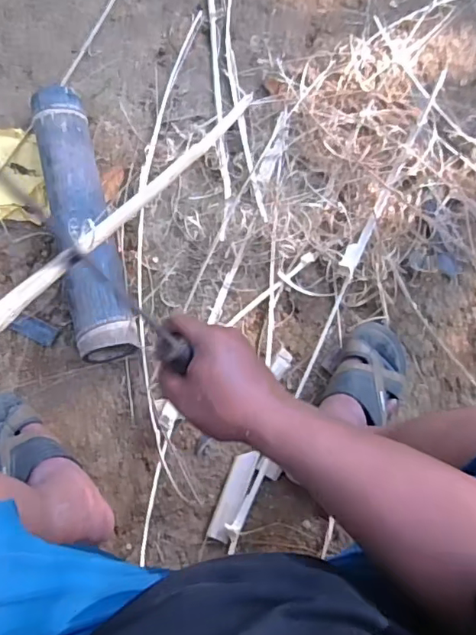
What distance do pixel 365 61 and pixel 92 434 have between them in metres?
0.838

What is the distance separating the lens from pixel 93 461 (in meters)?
0.834

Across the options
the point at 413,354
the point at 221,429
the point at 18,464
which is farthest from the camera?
the point at 413,354

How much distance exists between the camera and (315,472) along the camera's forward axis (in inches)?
15.58

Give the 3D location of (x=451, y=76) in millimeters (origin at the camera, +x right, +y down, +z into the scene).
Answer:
(416, -468, 1020)

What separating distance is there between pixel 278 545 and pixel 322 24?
96.8cm

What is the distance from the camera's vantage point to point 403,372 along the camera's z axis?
2.758 ft

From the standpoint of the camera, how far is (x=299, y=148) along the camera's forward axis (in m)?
0.950

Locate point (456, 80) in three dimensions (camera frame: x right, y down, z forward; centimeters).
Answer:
(42.5, -46.1, 102.0)

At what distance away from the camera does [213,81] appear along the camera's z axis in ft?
3.271

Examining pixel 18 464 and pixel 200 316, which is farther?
pixel 200 316

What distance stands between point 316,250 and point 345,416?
29.0cm

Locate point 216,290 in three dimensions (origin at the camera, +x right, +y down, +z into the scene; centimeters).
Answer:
(-3.6, -4.6, 89.4)

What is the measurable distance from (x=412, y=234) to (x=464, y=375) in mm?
245

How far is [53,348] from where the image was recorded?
874 mm

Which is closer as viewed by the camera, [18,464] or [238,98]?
[18,464]

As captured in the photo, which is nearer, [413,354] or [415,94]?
[413,354]

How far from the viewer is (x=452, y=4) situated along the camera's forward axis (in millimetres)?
1031

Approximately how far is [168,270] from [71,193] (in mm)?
198

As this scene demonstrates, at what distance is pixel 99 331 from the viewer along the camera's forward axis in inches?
31.20

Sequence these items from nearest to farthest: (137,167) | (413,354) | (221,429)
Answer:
1. (221,429)
2. (413,354)
3. (137,167)

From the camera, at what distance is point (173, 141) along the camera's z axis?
3.158 feet

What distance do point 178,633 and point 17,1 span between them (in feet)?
3.934
